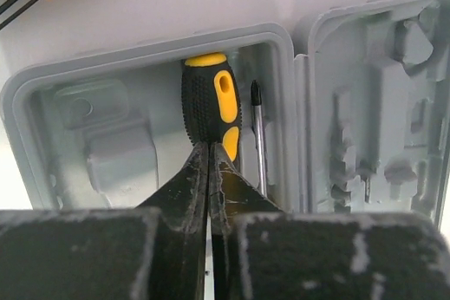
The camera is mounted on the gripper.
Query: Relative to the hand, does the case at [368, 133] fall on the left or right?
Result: right
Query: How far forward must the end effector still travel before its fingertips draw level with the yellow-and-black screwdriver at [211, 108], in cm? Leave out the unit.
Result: 0.9
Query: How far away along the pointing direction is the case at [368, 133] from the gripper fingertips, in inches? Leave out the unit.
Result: 1.5
